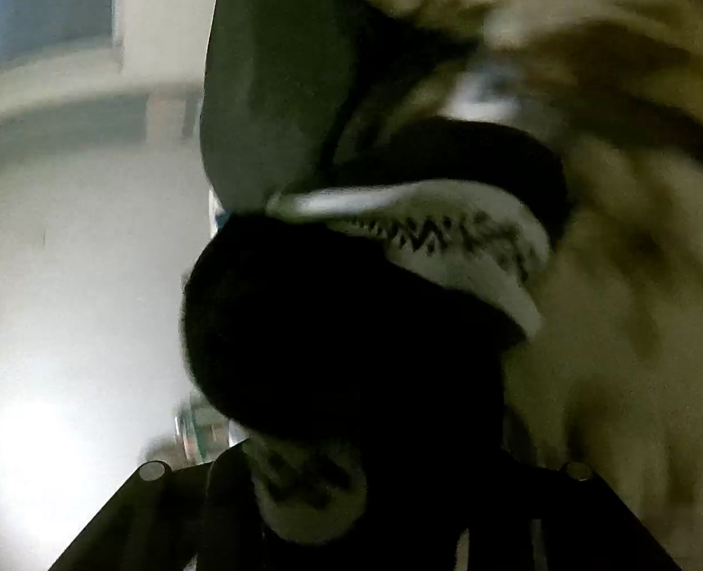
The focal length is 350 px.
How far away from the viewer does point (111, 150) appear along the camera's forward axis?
1.562m

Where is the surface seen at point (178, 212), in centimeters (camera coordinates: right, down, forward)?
(-108.3, -45.9, 195.3)

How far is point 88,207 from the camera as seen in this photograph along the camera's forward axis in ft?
5.524

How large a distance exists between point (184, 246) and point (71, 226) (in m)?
0.803

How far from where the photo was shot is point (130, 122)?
1567 mm

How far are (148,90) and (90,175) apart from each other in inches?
28.54

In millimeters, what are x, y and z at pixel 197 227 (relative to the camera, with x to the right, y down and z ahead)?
(-958, -361, 1989)

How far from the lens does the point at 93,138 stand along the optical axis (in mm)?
1459

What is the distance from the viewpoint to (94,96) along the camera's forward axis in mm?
1282

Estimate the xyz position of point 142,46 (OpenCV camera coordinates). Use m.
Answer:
(-0.978, -1.113, 1.106)

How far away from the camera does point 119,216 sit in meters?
1.768

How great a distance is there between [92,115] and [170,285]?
1.154 metres

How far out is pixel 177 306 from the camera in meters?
1.818

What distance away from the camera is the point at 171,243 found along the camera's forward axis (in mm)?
1891

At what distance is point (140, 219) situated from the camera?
6.009 ft
